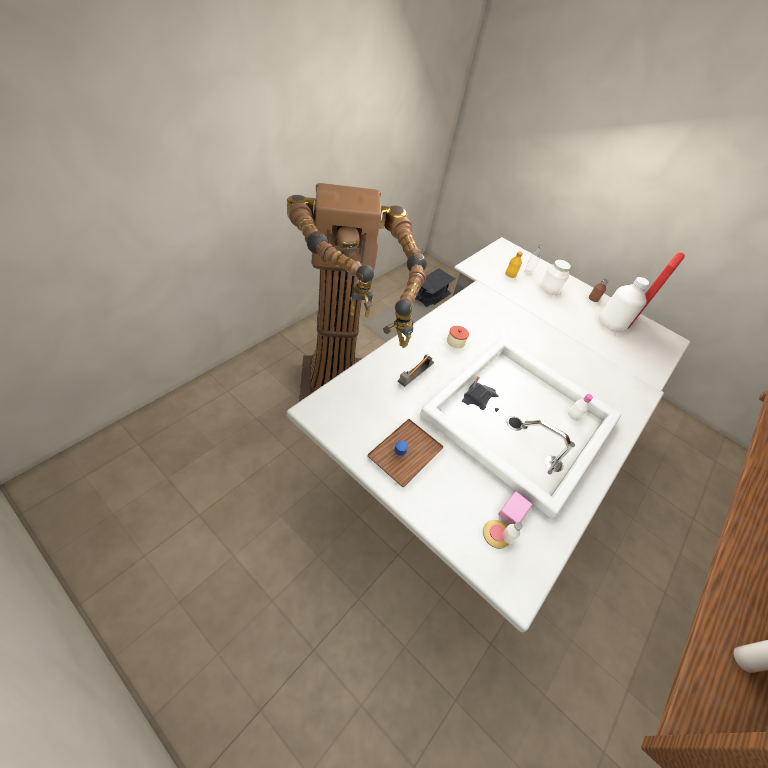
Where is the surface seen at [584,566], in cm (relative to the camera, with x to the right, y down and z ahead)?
(123.6, 112.5, 264.5)

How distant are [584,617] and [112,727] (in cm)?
230.0

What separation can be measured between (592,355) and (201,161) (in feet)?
8.07

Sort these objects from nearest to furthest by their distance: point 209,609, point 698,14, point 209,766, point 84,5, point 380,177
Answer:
1. point 84,5
2. point 209,766
3. point 209,609
4. point 698,14
5. point 380,177

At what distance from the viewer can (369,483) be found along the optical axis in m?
1.86

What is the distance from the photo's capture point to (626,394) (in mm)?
2449

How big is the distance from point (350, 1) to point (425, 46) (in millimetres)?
788

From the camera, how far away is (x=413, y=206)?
13.014 ft

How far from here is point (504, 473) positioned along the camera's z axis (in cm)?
192.0

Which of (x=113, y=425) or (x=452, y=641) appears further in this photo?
(x=113, y=425)

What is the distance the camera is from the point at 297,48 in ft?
7.37

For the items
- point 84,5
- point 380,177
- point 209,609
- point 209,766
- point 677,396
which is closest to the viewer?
point 84,5

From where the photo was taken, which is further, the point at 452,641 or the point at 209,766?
the point at 452,641

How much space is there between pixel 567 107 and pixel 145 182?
287.3 cm

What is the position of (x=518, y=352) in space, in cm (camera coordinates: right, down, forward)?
(76.5, -17.9, 244.1)

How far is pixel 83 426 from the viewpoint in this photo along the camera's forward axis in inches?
104.13

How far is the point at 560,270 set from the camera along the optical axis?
112.29 inches

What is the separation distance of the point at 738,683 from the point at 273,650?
187.2 centimetres

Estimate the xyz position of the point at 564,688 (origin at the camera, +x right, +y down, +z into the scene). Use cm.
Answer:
(93.0, 156.9, 221.1)

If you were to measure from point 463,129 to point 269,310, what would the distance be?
228.9 centimetres

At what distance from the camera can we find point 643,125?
112.83 inches

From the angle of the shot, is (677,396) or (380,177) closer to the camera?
(380,177)

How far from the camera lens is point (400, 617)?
2.31 meters
